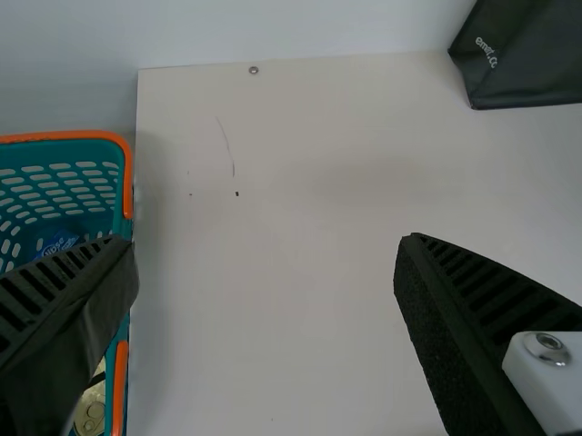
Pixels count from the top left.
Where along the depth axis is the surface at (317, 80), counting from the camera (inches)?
approximately 21 in
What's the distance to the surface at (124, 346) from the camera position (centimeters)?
approximately 31 cm
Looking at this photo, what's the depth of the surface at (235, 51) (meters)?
approximately 0.52 m
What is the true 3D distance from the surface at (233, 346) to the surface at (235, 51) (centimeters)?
approximately 40 cm
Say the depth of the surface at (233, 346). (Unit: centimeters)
approximately 37 cm
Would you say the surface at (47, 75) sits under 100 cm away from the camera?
yes
